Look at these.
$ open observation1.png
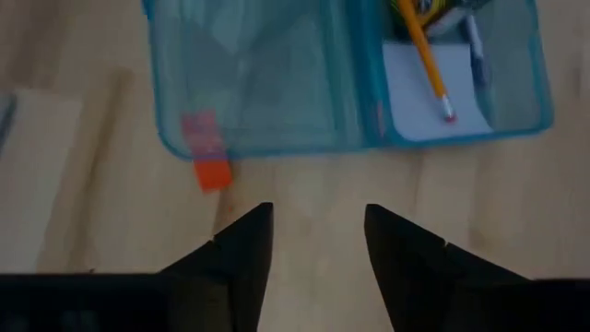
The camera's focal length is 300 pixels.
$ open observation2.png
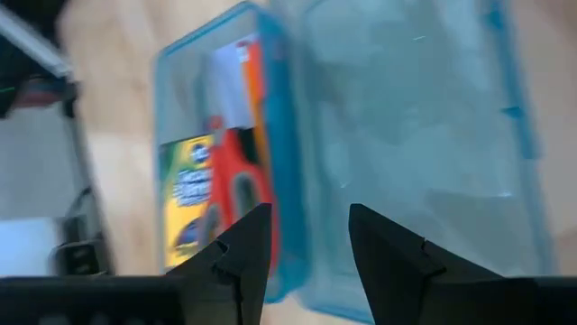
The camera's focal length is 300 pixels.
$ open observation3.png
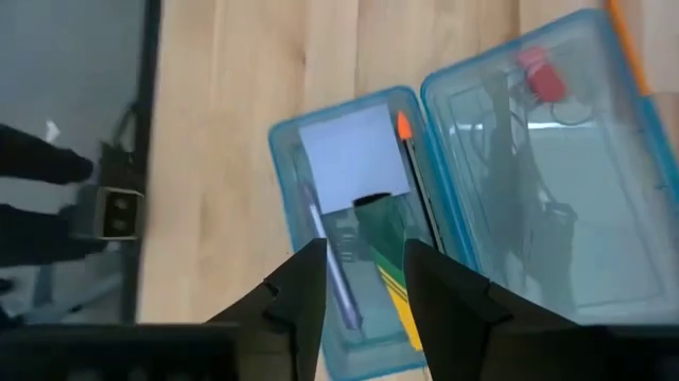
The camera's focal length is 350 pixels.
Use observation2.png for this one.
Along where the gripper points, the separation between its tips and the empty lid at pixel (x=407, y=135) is 3.2 in.
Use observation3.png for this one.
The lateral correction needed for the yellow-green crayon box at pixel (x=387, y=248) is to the right.
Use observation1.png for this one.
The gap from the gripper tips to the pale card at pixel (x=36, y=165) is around 6.9 in.
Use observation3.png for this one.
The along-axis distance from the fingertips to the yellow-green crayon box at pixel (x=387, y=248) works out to 3.8 in.
